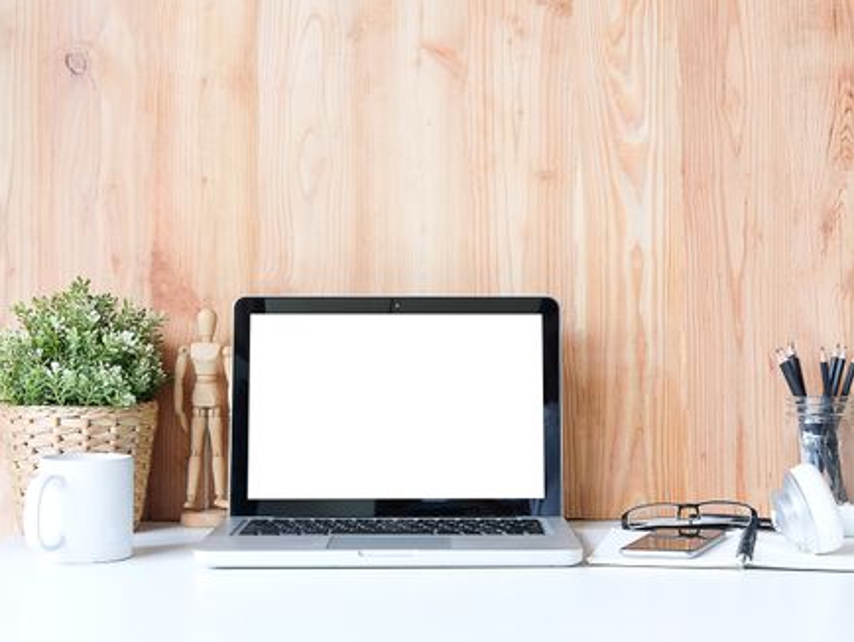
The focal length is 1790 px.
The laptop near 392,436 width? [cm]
32.1 cm
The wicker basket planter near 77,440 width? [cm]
14.4 cm
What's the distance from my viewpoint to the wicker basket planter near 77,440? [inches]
67.4 in
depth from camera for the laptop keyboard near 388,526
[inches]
66.9 in
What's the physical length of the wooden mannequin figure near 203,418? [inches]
8.7 in
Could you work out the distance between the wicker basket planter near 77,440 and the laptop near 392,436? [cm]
30.3 cm
